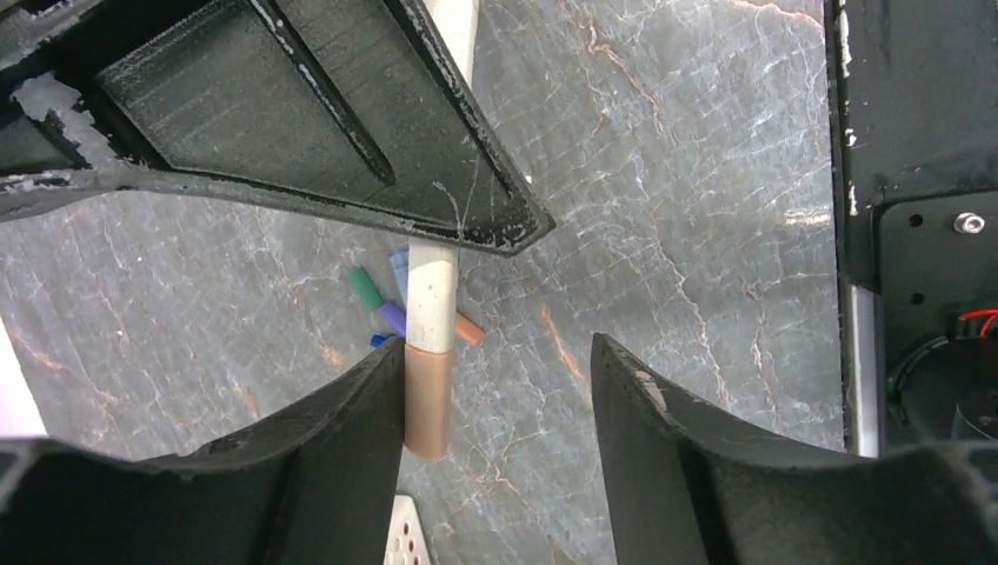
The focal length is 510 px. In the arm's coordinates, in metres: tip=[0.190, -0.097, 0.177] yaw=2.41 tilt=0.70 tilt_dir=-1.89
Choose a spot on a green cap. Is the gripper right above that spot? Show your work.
Green cap: at (361, 283)
Spot straight below the gripper: (593, 247)
Gap right in the picture ≈ -0.157 m
Gap up in the picture ≈ -0.031 m
Picture right, in the arm's axes = (cos(yaw), sin(yaw)) = (cos(2.41), sin(2.41)) = (-0.744, 0.668)
Picture up, in the arm's axes = (-sin(yaw), cos(yaw)) = (-0.668, -0.744)
Move = gap right × picture right + gap up × picture up = -0.157 × (-0.744, 0.668) + (-0.031) × (-0.668, -0.744) = (0.138, -0.082) m
Target = tip + move = (0.190, -0.097) + (0.138, -0.082) = (0.328, -0.179) m
Length of the move = √(0.138² + (-0.082)²) = 0.161 m
Lined up (within 0.02 m)? 0.161 ≥ 0.02, so no
